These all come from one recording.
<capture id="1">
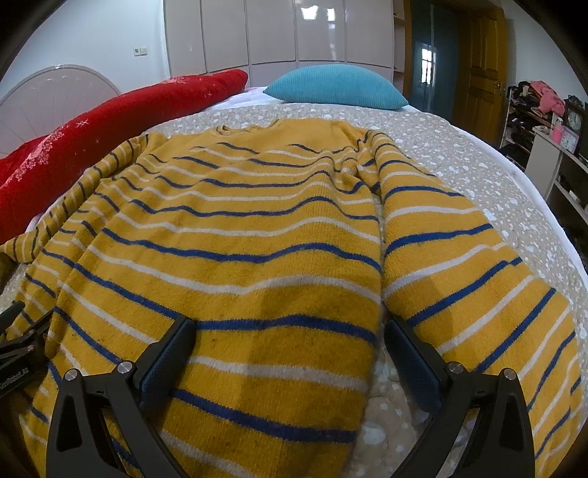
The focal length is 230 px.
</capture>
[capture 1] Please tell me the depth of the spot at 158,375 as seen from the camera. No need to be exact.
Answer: I'd estimate 7cm.
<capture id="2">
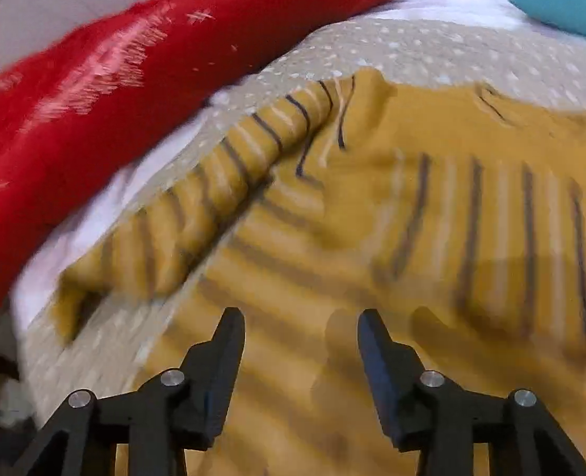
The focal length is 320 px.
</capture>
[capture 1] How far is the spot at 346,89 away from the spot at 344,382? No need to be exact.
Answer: Looks like 71cm.
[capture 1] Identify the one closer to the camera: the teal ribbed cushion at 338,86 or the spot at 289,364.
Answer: Going with the spot at 289,364.
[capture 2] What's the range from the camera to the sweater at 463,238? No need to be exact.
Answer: 19cm or so.
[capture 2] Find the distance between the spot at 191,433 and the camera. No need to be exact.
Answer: It's about 7cm away.
